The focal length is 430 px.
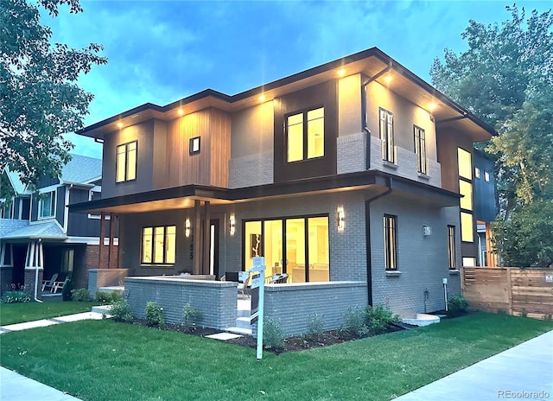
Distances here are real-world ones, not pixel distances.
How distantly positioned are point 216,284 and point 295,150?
4.79 meters

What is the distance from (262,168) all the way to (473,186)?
9.36m

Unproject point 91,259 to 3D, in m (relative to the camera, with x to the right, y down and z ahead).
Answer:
(-8.91, 2.85, 20.89)

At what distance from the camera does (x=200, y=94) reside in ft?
43.1

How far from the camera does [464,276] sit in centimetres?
1468

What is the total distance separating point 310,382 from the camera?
5574 mm

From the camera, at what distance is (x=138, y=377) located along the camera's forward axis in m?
5.79

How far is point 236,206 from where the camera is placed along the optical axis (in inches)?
531

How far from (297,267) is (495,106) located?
17720 millimetres

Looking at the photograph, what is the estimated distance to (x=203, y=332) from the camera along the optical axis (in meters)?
8.93

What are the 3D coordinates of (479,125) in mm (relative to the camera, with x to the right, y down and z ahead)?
(7408, -2732, 15883)

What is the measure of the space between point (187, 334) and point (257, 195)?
4719 mm

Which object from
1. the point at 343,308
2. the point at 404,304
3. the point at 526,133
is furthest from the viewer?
the point at 526,133

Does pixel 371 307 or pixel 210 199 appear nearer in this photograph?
pixel 371 307

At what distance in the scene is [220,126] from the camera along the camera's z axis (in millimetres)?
13875

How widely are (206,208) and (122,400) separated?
323 inches

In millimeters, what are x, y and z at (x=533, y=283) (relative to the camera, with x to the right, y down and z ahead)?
(7738, 2484, 13078)

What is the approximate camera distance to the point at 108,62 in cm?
846

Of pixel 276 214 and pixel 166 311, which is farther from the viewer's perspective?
pixel 276 214

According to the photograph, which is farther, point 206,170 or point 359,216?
point 206,170

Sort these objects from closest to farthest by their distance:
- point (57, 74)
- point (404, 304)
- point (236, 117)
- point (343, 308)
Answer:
point (57, 74) → point (343, 308) → point (404, 304) → point (236, 117)

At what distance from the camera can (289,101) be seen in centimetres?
1242

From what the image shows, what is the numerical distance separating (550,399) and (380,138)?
296 inches
